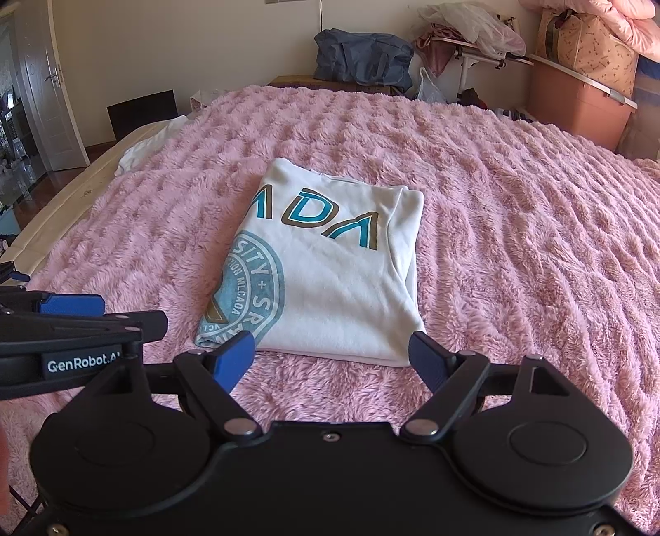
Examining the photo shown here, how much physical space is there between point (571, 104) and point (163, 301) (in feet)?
5.447

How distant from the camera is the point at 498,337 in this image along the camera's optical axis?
11.97 inches

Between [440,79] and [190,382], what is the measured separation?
6.204ft

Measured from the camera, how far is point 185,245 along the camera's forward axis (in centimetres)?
41.1

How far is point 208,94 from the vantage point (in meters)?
1.699

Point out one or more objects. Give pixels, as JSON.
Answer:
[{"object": "door", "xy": [50, 83]}]

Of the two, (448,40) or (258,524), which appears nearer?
(258,524)

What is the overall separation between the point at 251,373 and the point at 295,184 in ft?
0.944

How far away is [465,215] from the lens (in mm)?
462

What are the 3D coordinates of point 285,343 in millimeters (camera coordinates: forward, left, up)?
(298, 47, -76)

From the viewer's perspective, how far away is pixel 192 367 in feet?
0.258

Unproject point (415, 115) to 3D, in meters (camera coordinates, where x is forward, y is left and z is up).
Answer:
(0.788, -0.238, 0.437)

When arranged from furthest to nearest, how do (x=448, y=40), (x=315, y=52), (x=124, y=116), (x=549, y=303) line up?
(x=124, y=116)
(x=315, y=52)
(x=448, y=40)
(x=549, y=303)

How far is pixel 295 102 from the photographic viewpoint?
828 mm

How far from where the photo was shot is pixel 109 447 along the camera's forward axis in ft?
0.133

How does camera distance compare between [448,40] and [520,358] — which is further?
[448,40]

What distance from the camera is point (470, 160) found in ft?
1.821

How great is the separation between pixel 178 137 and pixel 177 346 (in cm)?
57.7
